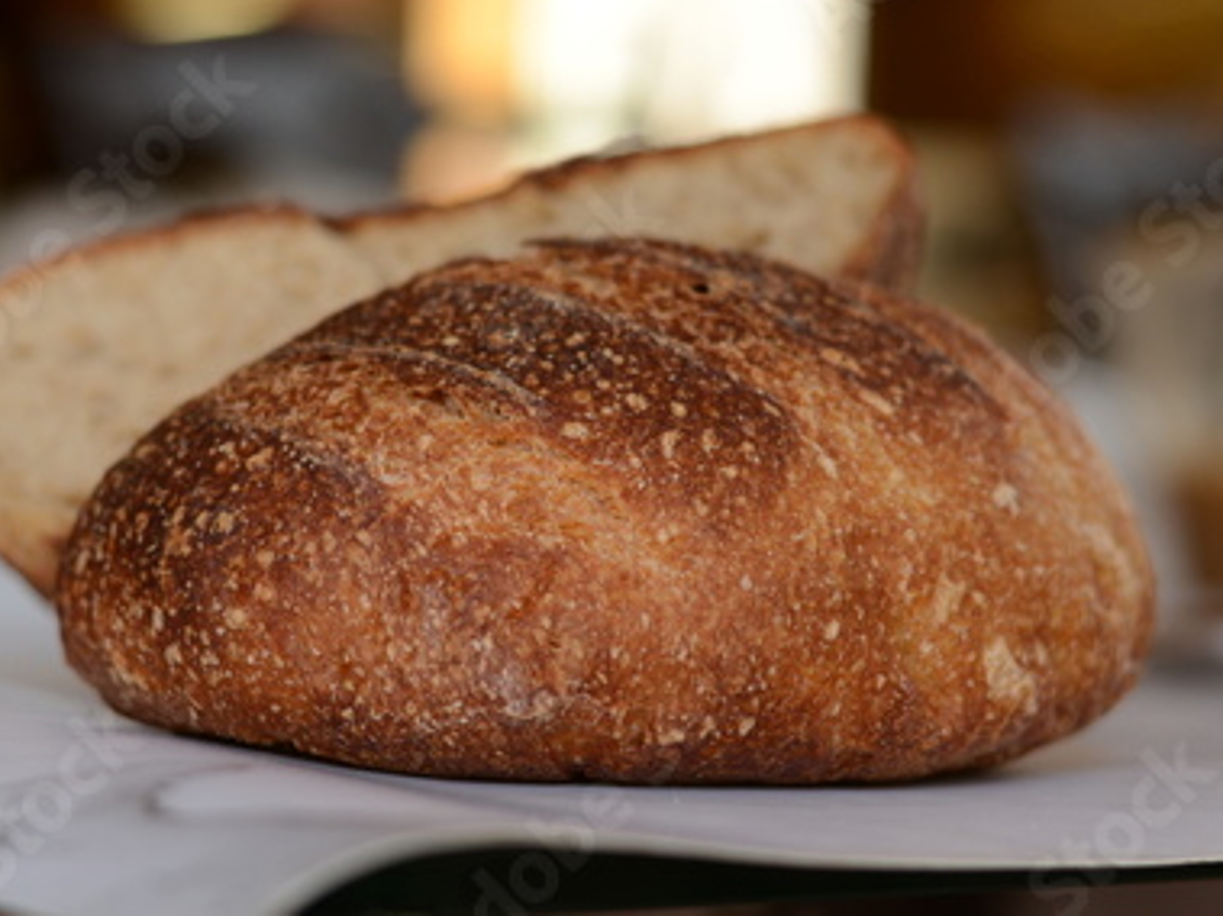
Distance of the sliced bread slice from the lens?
0.742 meters.
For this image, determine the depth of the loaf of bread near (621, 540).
0.614 meters.
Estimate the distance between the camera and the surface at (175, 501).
0.644 meters.
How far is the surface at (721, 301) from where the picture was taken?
0.661 meters.
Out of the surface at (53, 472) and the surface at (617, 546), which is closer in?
The surface at (617, 546).
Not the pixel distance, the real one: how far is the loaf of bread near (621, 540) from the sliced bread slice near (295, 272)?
0.157 meters.
